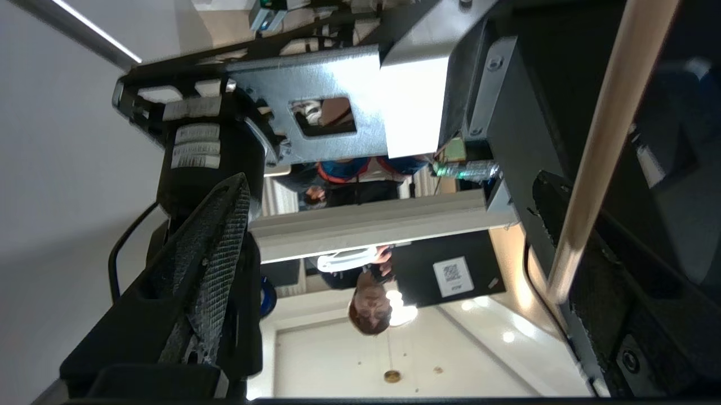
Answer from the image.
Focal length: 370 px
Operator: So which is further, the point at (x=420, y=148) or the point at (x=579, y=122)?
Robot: point at (x=420, y=148)
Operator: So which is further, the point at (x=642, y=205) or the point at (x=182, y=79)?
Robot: point at (x=182, y=79)
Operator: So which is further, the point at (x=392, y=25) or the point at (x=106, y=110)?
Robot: point at (x=106, y=110)
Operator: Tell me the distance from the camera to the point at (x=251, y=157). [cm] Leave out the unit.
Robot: 30.4
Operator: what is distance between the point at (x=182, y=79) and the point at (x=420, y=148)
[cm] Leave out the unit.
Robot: 20.8
